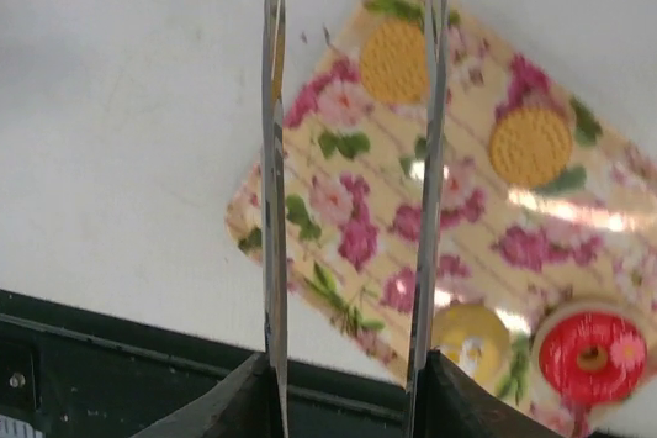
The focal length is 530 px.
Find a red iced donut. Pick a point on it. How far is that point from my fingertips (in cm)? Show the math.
Where the fingertips would meet: pixel (347, 360), depth ≈ 14.9 cm
Red iced donut: pixel (592, 346), depth ≈ 32.9 cm
Ahead = object depth − fingertip depth = 32.9 − 14.9 = 18.0 cm
Right of the fingertips ≈ 15.0 cm
Down from the fingertips ≈ 1.3 cm
Total distance = √(ahead² + right² + down²) = √(18.0² + 15.0² + 1.3²) = 23.5 cm
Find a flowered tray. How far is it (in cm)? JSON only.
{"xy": [603, 235], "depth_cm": 33.7}
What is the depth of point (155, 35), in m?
0.38
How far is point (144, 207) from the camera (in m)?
0.42
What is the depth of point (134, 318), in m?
0.45
